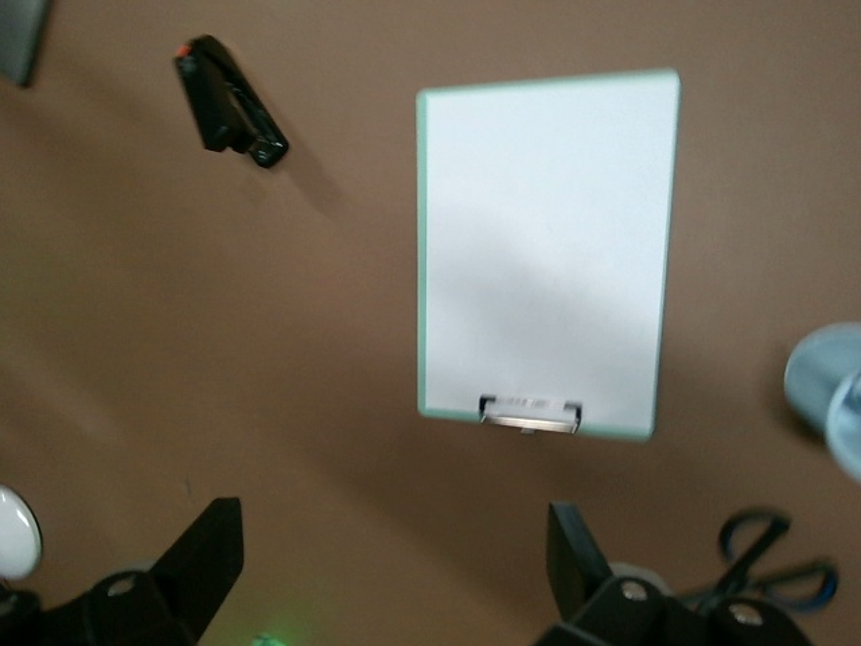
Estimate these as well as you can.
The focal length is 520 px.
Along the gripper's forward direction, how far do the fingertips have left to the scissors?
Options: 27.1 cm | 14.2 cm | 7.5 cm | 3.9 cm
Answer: 27.1 cm
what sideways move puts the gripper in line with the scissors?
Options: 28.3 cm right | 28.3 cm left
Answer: 28.3 cm right
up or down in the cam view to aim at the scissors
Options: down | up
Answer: down
